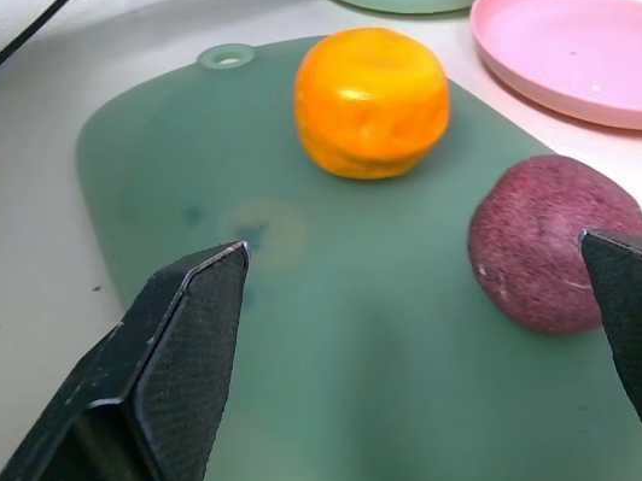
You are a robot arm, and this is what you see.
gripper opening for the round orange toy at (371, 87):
6.7 cm
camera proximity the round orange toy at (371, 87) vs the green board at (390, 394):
the green board
